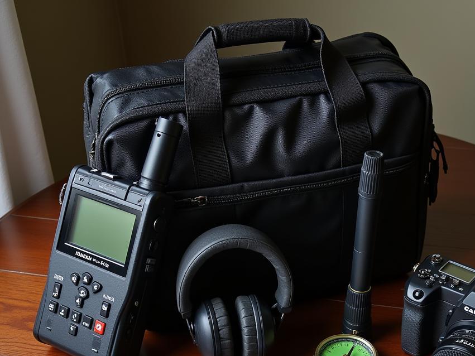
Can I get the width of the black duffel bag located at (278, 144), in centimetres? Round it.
I'd put it at 38 centimetres.
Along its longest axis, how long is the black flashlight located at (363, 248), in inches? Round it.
Around 7 inches, longest side.
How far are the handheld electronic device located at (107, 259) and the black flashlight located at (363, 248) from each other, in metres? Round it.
That's roughly 0.26 metres.
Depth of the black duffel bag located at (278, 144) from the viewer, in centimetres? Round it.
The camera is 106 centimetres from the black duffel bag located at (278, 144).
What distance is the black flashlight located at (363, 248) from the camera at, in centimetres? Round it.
The depth is 103 centimetres.
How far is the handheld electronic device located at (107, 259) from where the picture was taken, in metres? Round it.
Close to 1.01 metres.
